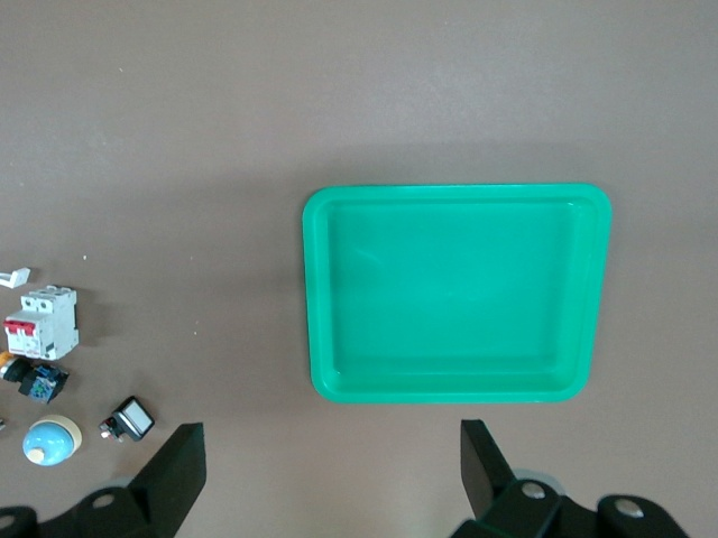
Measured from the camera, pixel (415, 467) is 59 cm away.
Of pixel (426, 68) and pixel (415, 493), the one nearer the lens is pixel (426, 68).
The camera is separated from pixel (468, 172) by 48 cm.
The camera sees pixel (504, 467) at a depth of 12 cm.
